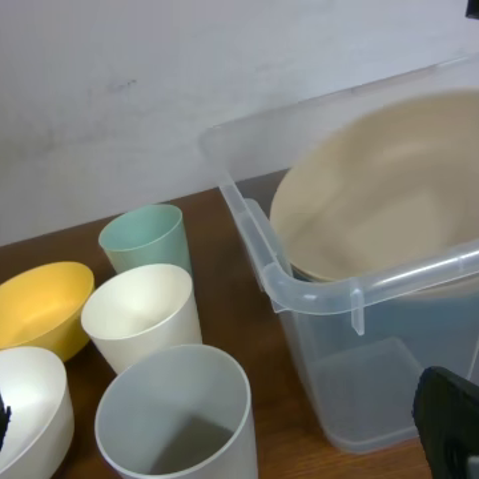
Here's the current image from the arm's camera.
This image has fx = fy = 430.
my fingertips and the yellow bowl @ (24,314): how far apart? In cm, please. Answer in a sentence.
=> Distance is 38.6cm.
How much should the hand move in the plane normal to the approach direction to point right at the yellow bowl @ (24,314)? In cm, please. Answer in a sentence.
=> Go 19.0cm to the left and 18.3cm down.
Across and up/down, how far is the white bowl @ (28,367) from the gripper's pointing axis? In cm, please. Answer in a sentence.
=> Go 14.1cm to the left and 15.8cm down.
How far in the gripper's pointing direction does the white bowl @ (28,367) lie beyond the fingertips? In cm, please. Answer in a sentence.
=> I'd say 17.9cm.
